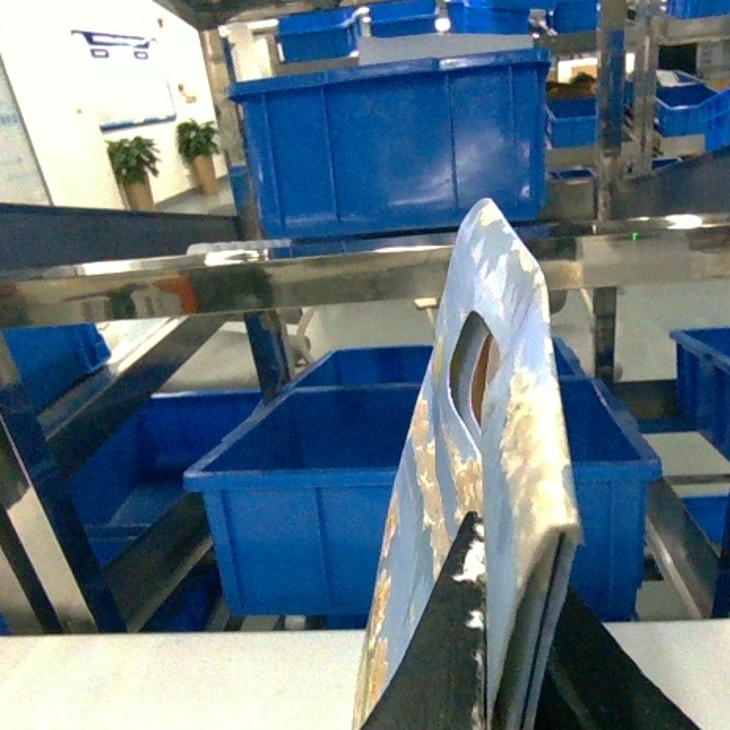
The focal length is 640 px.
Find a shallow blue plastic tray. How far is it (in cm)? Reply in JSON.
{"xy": [336, 137], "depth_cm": 68.6}
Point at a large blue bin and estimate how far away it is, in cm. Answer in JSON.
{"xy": [325, 481], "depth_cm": 61.9}
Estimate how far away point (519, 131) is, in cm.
67.4
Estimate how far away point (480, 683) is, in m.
0.067
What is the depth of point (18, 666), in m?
0.585
